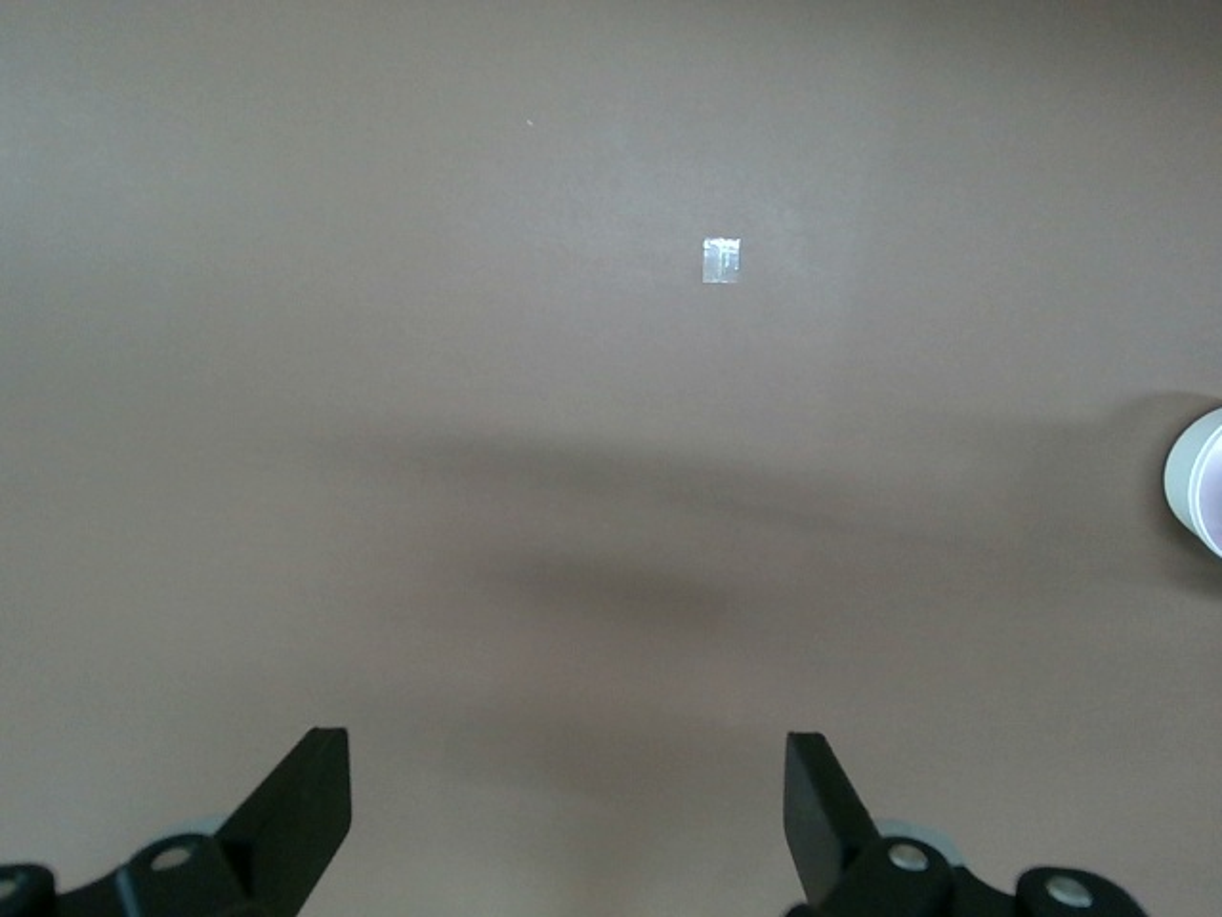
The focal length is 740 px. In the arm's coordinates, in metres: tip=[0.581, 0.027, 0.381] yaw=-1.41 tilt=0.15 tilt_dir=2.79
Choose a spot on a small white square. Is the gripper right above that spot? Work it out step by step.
Small white square: at (718, 249)
Spot straight below the gripper: (640, 436)
Gap right in the picture ≈ 0.057 m
Gap up in the picture ≈ 0.132 m
Picture right, in the arm's axes = (cos(yaw), sin(yaw)) = (cos(-1.41), sin(-1.41)) = (0.160, -0.987)
Picture up, in the arm's axes = (-sin(yaw), cos(yaw)) = (0.987, 0.160)
Move = gap right × picture right + gap up × picture up = 0.057 × (0.160, -0.987) + 0.132 × (0.987, 0.160) = (0.139, -0.035) m
Goal = tip + move = (0.581, 0.027) + (0.139, -0.035) = (0.720, -0.008) m
Length of the move = √(0.139² + (-0.035)²) = 0.143 m
Lined up (within 0.02 m)? 0.143 ≥ 0.02, so no
